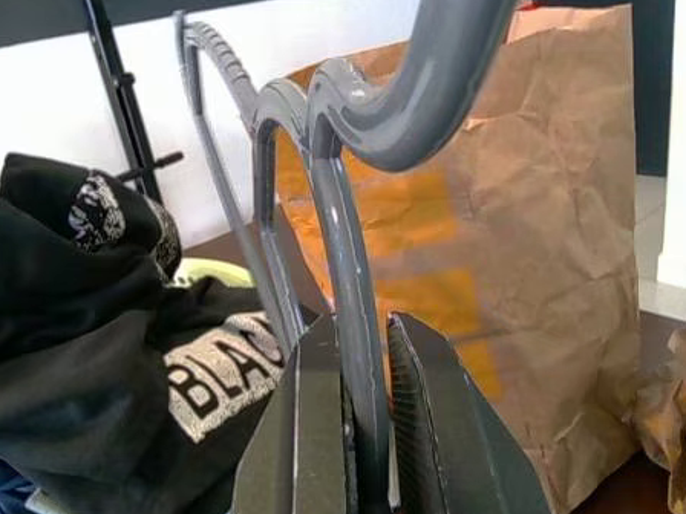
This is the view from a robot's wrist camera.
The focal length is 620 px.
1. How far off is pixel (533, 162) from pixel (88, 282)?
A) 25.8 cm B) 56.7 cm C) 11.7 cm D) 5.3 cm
A) 25.8 cm
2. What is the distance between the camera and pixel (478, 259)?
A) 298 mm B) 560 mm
A) 298 mm
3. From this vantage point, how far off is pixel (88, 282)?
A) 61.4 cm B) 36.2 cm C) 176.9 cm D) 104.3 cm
B) 36.2 cm
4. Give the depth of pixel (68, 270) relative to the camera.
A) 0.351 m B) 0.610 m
A) 0.351 m
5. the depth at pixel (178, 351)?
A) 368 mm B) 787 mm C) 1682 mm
A) 368 mm
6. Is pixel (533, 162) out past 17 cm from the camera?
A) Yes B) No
A) Yes
